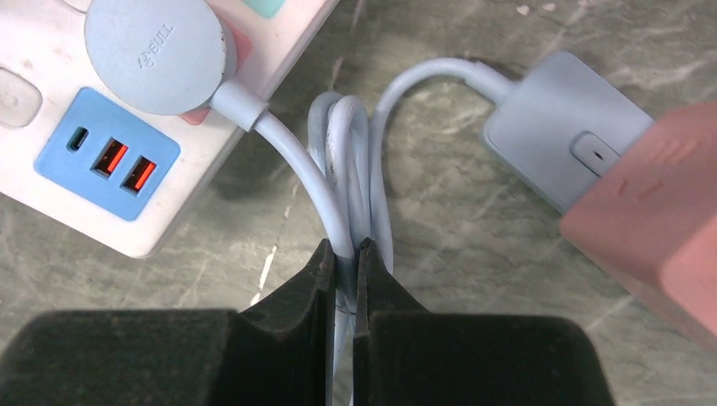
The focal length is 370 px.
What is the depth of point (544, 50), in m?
0.158
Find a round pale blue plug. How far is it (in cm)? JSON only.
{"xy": [157, 55], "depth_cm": 9.8}
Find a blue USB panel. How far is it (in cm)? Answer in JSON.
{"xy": [106, 161], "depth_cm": 12.3}
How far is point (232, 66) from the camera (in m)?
0.108
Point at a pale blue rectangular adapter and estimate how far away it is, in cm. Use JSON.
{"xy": [550, 128], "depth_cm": 14.7}
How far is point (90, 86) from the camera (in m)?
0.114
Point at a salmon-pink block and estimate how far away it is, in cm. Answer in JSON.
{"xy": [652, 220], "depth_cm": 10.2}
